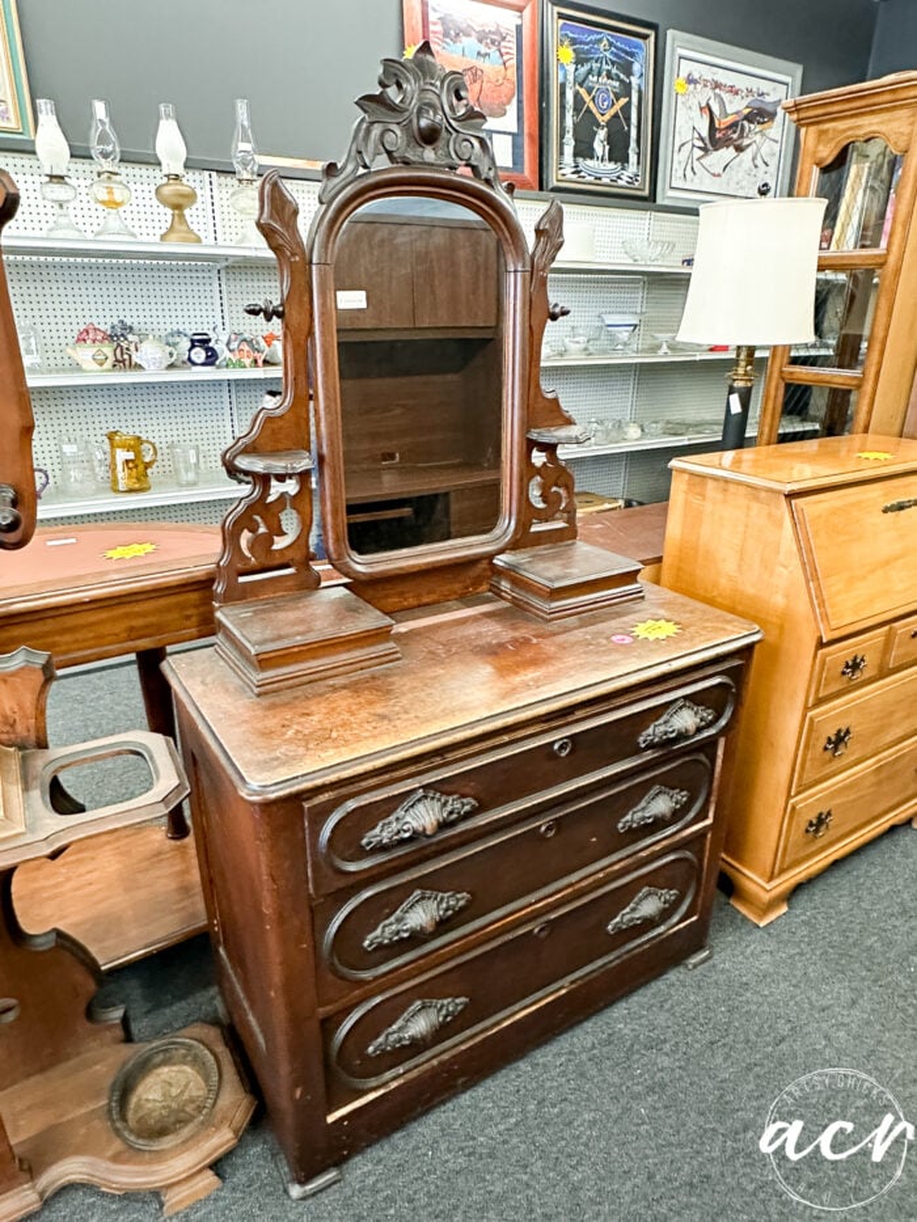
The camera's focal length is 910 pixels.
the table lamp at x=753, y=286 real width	0.29 meters
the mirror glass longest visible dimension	0.64 meters
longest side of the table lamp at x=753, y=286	0.60 meters
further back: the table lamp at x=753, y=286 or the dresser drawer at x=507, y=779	the table lamp
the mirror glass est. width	0.30 meters
